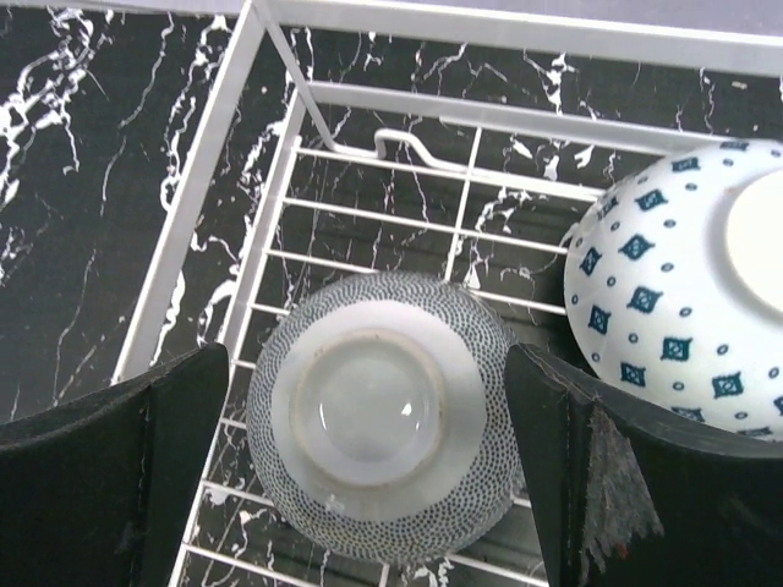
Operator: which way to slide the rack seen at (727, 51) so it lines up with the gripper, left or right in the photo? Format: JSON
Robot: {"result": "left"}
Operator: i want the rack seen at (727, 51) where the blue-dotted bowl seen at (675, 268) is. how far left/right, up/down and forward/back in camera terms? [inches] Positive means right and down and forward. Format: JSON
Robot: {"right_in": -1, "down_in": 3, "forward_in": 0}
